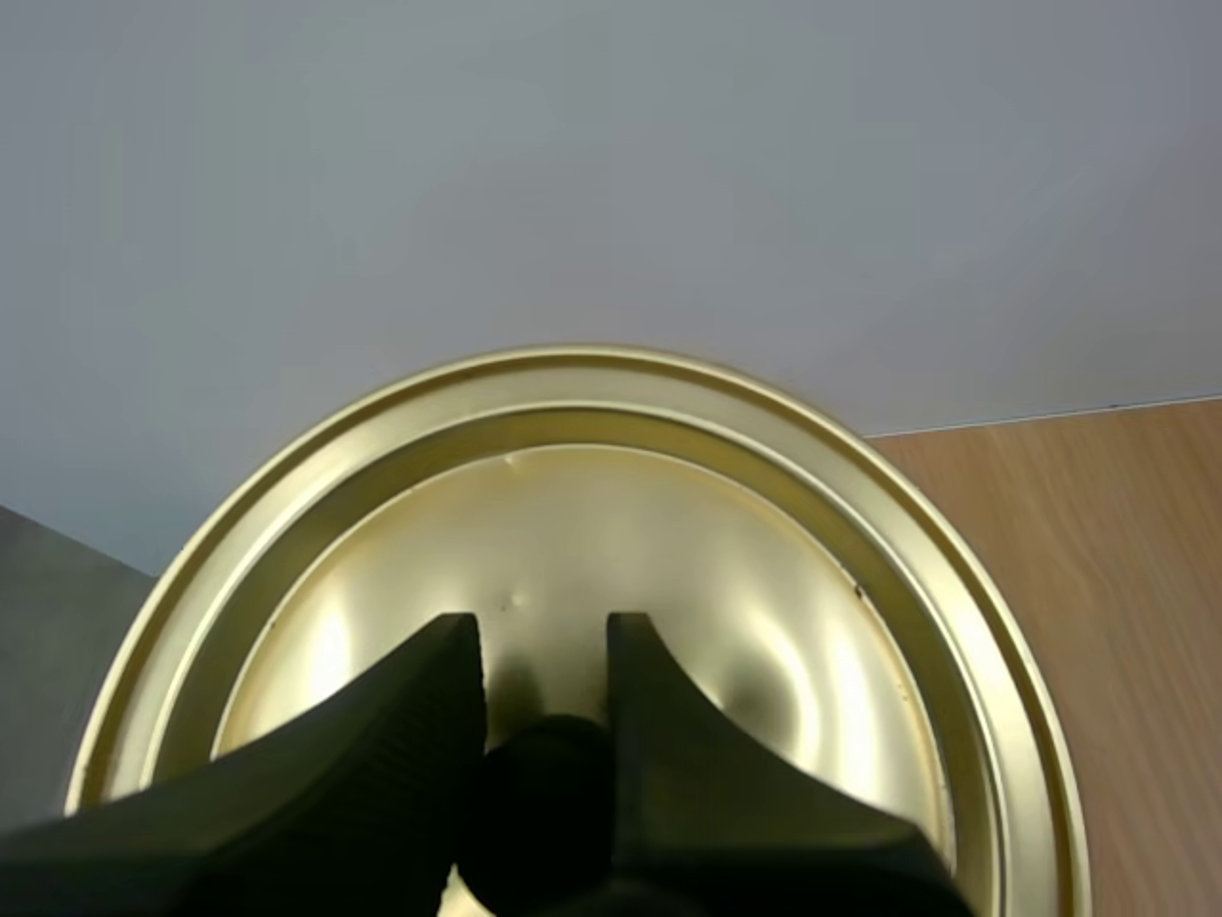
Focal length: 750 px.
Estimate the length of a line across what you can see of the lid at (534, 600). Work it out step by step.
Real span: about 15.0 cm
Edges: (178, 559), (1029, 657)
Apparent span = sqrt((1029 - 178)^2 + (657 - 559)^2) = 857 px
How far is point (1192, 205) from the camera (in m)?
0.250
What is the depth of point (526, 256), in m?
0.263
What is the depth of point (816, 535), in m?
0.141
